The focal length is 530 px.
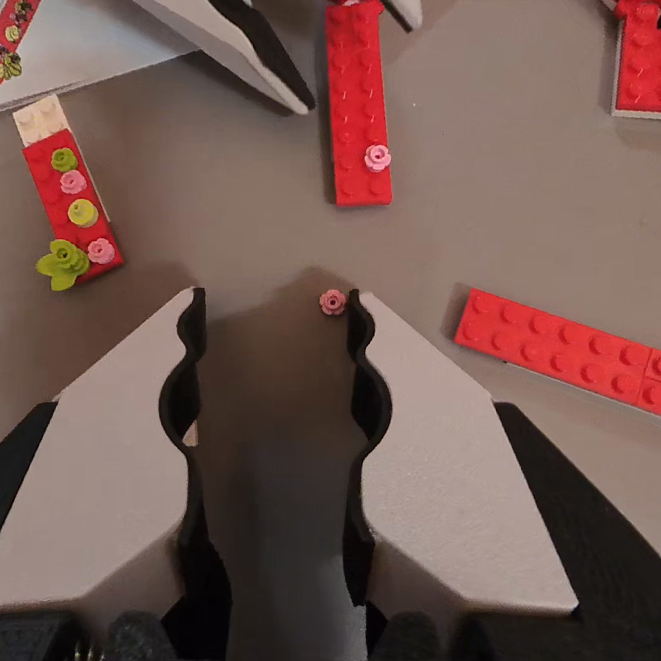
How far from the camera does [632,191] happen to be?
0.536ft

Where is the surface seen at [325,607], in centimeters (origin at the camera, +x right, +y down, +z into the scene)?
(-0.2, 7.5, 14.2)

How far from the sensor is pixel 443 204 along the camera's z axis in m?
0.16

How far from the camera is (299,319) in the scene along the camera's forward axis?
0.16 metres

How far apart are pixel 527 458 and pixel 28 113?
6.88 inches

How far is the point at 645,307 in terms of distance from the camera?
157 millimetres

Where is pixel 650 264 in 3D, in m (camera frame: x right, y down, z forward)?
(0.088, -0.019, 0.160)

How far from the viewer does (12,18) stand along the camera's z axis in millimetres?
172

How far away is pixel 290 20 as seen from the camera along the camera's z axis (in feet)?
0.57

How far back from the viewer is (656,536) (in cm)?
14.7

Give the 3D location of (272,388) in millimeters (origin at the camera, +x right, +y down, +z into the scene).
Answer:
(-18, 17, 152)

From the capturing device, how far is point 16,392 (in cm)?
15.1

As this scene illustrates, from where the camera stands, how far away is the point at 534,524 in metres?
0.07
